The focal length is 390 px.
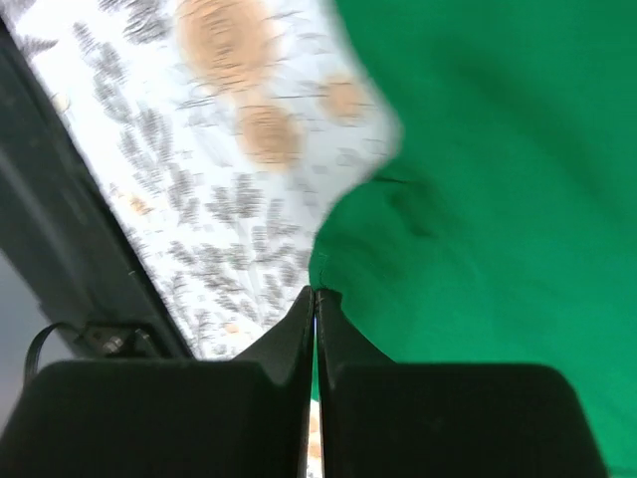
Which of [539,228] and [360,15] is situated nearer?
[360,15]

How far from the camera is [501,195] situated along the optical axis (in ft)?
0.512

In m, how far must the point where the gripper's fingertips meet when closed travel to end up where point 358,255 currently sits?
0.051

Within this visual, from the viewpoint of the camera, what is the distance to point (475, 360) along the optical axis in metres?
0.205

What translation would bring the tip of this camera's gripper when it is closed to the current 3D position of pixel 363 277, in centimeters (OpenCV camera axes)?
(2.4, -0.2, 5.0)

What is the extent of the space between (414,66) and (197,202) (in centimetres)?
12.7

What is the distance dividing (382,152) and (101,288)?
0.758 feet

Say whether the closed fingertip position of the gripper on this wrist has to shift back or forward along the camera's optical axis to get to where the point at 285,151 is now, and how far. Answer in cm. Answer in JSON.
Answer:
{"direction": "forward", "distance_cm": 2.6}

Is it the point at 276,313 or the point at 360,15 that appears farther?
the point at 276,313

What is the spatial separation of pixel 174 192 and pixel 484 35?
160mm

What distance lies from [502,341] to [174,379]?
0.194 m

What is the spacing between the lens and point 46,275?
29.5 centimetres

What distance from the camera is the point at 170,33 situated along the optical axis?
0.530 ft

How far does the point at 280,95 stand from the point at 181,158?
6.5 centimetres

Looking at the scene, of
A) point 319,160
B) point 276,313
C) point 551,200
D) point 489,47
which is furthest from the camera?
point 276,313

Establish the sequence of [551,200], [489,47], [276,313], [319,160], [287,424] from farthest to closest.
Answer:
1. [276,313]
2. [319,160]
3. [551,200]
4. [489,47]
5. [287,424]

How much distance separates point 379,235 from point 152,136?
0.400 feet

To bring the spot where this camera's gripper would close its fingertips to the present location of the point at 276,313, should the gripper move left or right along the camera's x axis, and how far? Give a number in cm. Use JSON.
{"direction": "left", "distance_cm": 2.4}

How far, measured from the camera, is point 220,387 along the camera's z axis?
0.033 meters

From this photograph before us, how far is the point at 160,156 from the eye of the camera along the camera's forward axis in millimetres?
199

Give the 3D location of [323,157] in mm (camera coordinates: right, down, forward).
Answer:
(2, -37, 171)

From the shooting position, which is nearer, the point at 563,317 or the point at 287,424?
the point at 287,424

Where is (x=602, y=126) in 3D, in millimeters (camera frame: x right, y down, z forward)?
(96, -39, 131)

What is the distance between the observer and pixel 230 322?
0.256 m

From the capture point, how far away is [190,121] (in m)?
0.182

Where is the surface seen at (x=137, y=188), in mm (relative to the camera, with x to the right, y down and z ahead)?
(-101, -30, 216)

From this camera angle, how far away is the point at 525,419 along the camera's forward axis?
3.1 centimetres
